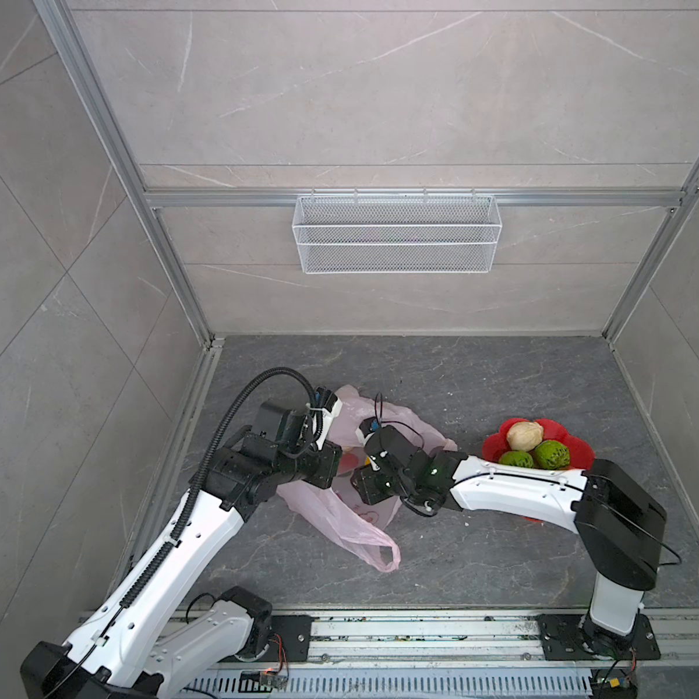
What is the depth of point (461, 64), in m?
0.756
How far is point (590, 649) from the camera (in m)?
0.726
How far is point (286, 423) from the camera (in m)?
0.563
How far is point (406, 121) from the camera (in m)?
0.826
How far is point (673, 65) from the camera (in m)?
0.769
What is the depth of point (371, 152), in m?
0.876
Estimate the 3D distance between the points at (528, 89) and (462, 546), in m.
0.880
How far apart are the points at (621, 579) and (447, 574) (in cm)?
39.8
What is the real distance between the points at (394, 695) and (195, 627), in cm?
35.7
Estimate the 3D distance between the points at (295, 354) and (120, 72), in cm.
68.5
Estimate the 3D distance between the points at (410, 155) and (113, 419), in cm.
81.3
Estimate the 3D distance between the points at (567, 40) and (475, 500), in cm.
78.8
